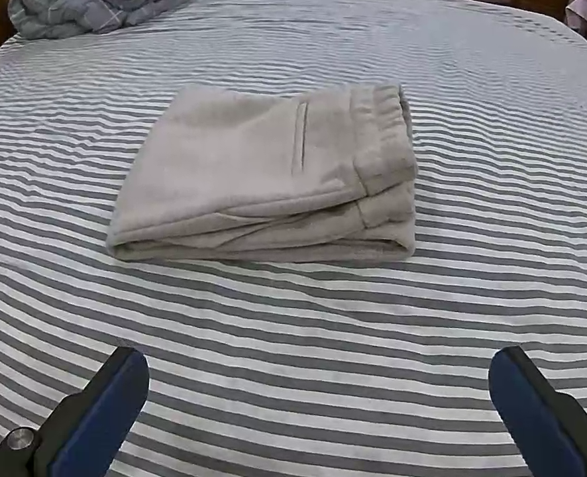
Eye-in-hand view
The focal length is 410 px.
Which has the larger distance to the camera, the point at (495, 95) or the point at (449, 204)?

The point at (495, 95).

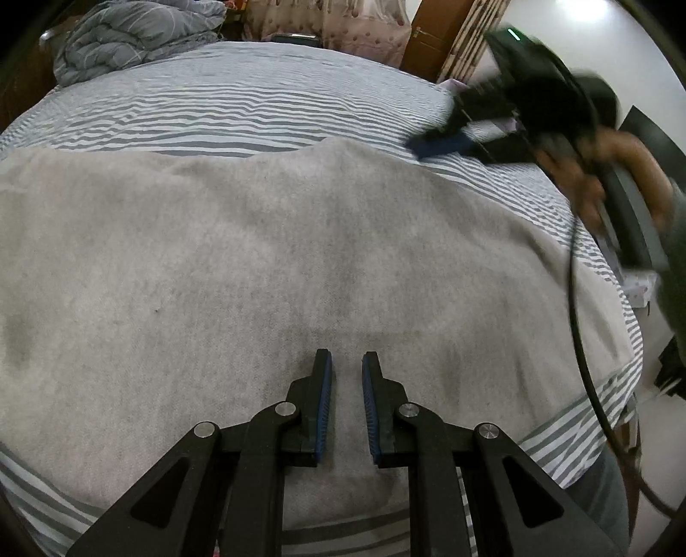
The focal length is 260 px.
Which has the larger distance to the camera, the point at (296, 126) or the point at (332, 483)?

The point at (296, 126).

